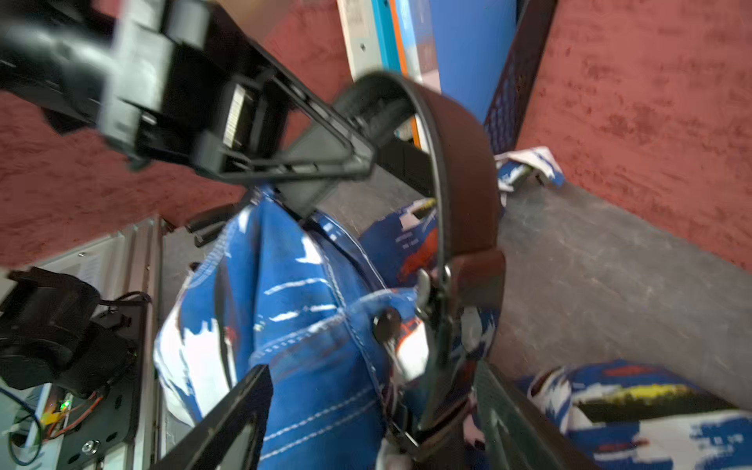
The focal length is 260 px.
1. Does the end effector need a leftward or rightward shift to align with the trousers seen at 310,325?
Looks like left.
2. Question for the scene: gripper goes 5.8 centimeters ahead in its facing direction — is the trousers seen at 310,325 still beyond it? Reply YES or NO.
NO
